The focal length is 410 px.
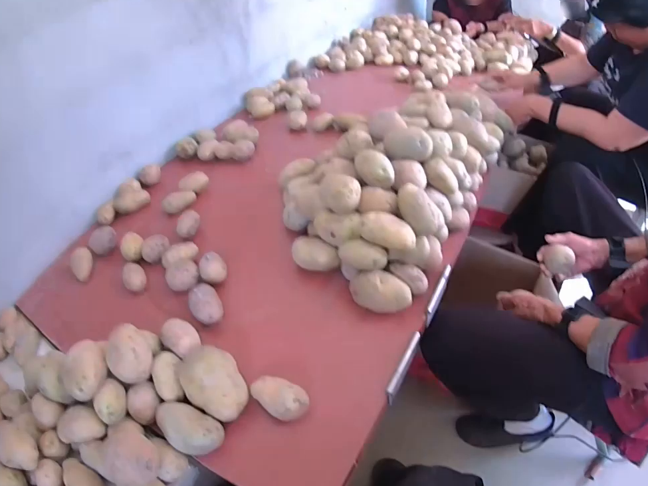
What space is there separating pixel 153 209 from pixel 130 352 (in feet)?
1.498

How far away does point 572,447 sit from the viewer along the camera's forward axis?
0.720m

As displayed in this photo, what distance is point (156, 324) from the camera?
2.022 feet

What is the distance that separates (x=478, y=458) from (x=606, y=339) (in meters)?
0.448

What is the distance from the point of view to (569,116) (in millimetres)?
847

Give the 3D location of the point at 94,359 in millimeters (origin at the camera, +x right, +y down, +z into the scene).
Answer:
(-316, 149, 476)

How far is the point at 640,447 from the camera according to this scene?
48.9 cm

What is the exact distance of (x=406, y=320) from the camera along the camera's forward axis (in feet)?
1.910

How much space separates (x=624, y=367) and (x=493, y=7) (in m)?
1.868

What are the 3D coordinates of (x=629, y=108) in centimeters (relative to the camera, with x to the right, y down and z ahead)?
(72.7, -35.2, 75.0)

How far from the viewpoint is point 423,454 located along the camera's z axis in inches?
31.72

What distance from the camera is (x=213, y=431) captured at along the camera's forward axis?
1.454 feet

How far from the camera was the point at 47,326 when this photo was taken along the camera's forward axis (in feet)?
2.080

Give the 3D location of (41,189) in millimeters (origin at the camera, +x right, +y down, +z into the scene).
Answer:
(-682, -142, 806)

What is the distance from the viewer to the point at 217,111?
109.4cm
